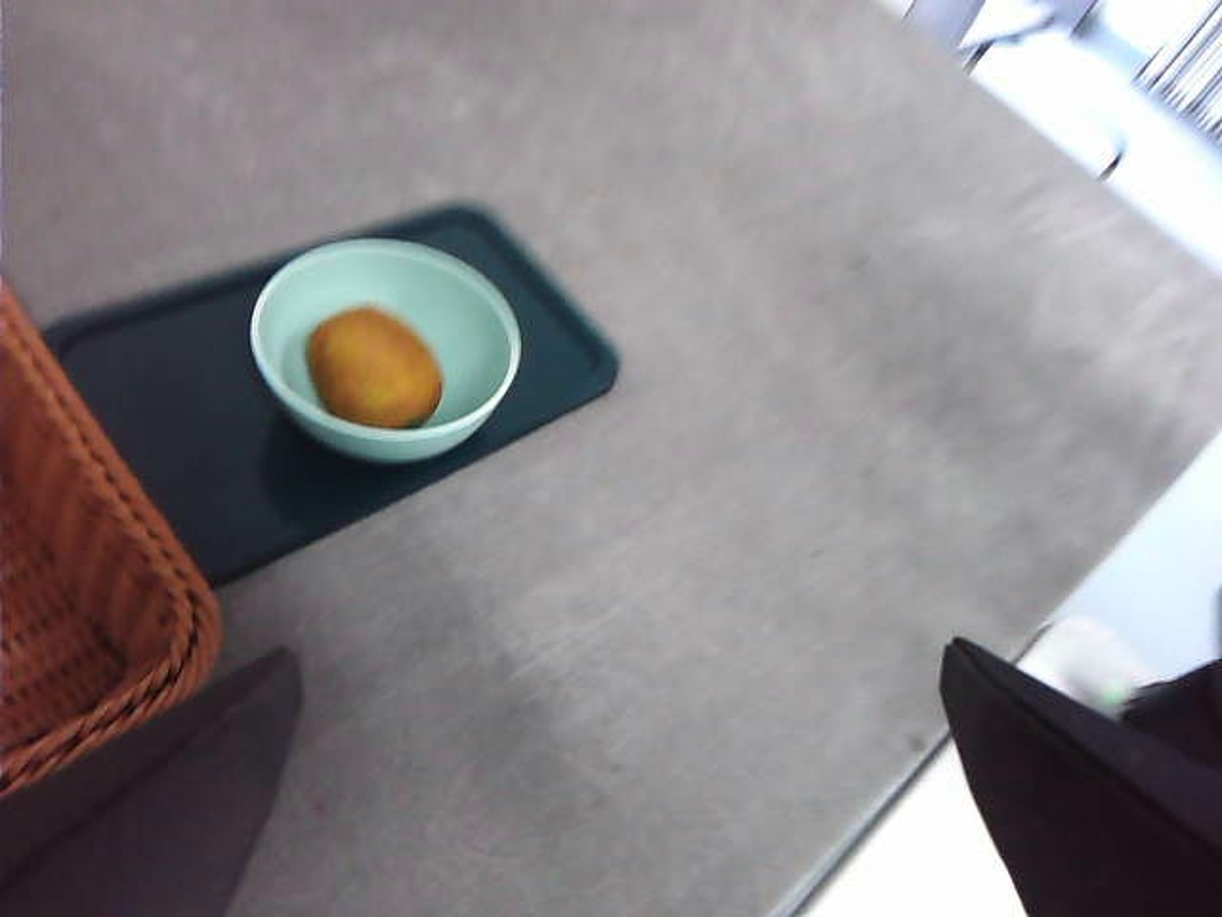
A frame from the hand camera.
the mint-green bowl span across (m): 0.12
